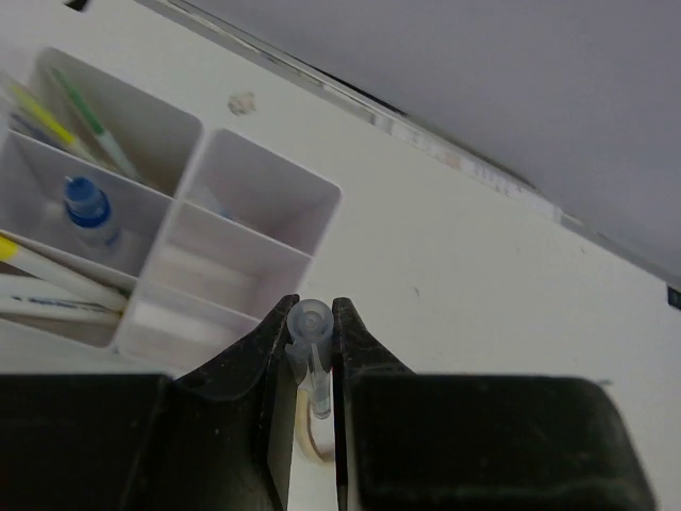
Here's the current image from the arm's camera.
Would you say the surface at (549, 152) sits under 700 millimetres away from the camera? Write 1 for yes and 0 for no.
1
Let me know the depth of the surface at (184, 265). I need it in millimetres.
358 millimetres
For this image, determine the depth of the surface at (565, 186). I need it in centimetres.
57.6 centimetres
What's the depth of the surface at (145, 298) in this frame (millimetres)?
336 millimetres
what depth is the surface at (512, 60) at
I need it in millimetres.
407 millimetres
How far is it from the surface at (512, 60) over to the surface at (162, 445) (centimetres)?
46.7 centimetres
